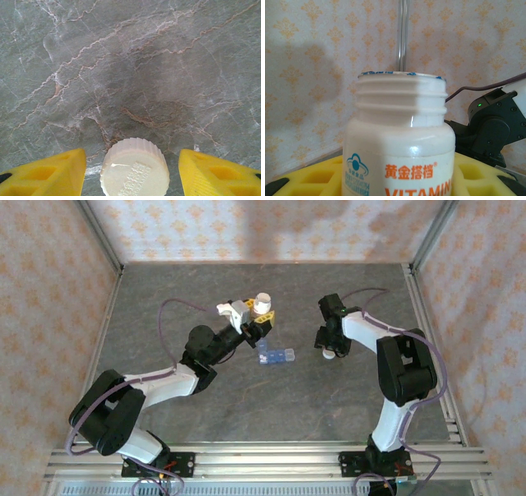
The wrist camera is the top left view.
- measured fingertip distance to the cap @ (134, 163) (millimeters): 4
